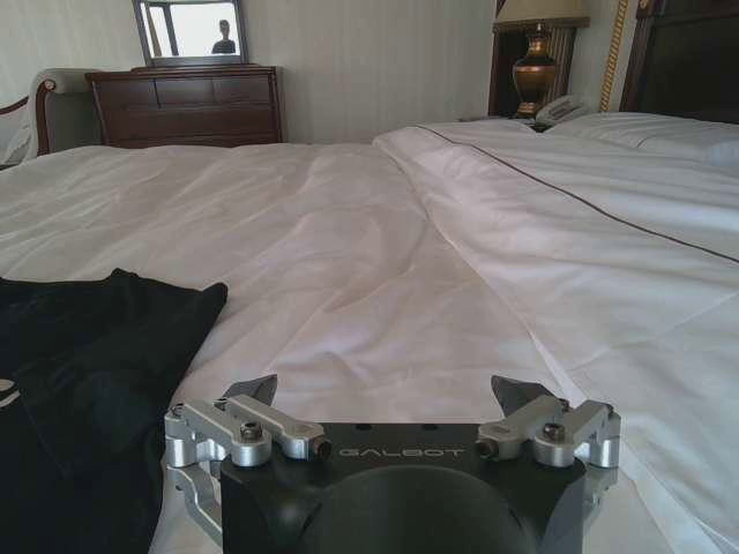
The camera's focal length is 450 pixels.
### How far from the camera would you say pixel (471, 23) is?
about 3.22 metres

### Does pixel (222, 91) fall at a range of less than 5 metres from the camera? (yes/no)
yes

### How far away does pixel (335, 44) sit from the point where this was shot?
about 3.21 metres

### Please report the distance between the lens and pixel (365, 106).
about 3.41 metres

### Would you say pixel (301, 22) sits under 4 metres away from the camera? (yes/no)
yes

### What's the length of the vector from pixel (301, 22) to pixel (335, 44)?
about 0.27 metres

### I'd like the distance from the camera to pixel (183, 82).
about 2.80 metres

